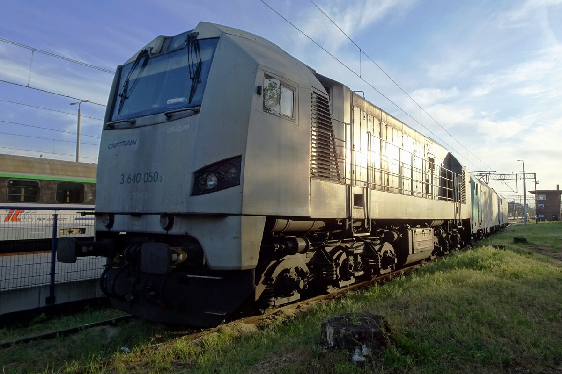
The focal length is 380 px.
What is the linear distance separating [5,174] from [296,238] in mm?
11415

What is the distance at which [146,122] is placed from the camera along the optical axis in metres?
4.75

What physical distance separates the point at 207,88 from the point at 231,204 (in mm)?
1409

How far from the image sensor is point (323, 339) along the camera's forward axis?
3.85 meters

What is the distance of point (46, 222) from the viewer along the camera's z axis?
7656 mm

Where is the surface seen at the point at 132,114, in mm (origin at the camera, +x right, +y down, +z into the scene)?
(-1958, -953, 5055)

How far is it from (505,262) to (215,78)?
8.77 metres

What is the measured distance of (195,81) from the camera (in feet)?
14.9

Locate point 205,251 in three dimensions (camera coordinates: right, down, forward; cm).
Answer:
(-79, 67, 401)

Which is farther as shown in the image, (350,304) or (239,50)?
(350,304)

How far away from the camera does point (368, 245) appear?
284 inches

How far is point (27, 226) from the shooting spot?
26.4 feet

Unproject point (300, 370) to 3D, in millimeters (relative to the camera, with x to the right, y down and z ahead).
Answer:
(173, 1604, 3342)

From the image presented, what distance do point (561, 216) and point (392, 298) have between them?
255 feet

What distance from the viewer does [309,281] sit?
5.78m

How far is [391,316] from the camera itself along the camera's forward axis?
467cm

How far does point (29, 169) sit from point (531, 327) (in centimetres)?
1419

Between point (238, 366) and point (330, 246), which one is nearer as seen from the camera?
point (238, 366)

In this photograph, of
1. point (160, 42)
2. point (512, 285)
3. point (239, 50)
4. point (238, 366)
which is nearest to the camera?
point (238, 366)

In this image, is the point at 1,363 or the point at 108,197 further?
the point at 108,197

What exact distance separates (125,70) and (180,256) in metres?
3.13

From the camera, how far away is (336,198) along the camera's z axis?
18.2ft

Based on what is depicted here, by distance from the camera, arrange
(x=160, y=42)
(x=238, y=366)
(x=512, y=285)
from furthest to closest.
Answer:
1. (x=512, y=285)
2. (x=160, y=42)
3. (x=238, y=366)
